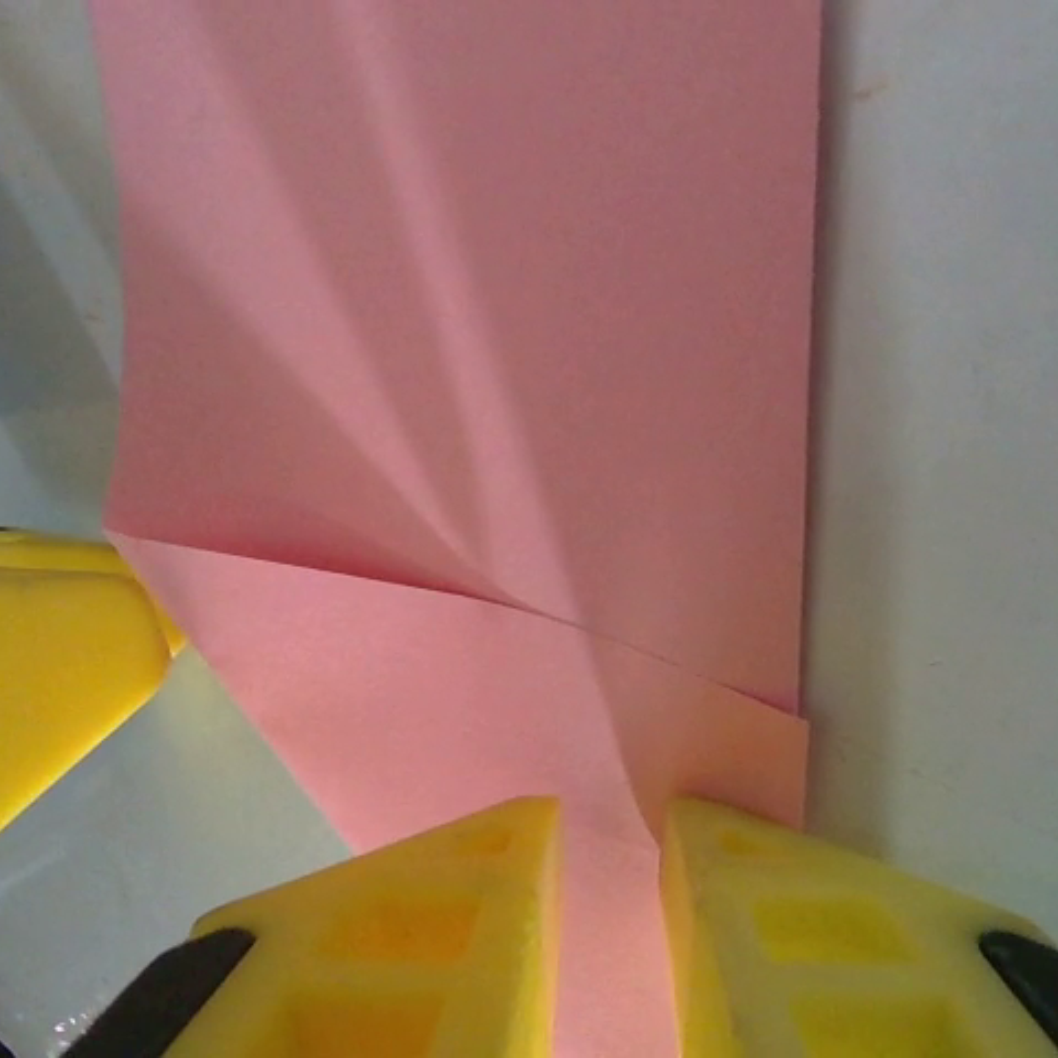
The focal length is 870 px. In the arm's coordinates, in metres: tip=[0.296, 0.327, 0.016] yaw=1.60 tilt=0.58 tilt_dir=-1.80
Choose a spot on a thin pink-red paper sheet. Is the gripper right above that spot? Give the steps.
Thin pink-red paper sheet: at (459, 474)
Going straight down, the gripper lands at: (633, 825)
Offset right in the image ≈ -0.023 m
Offset up in the image ≈ 0.037 m
Image right, in the arm's axes = (cos(yaw), sin(yaw)) = (cos(1.60), sin(1.60)) = (-0.029, 1.000)
Image up, in the arm's axes = (-sin(yaw), cos(yaw)) = (-1.000, -0.029)
Move = offset right × image right + offset up × image up = -0.023 × (-0.029, 1.000) + 0.037 × (-1.000, -0.029) = (-0.036, -0.024) m
New position = tip + move = (0.296, 0.327) + (-0.036, -0.024) = (0.260, 0.303) m
Length of the move = √((-0.036)² + (-0.024)²) = 0.043 m
Lined up (within 0.02 m)? 0.043 ≥ 0.02, so no
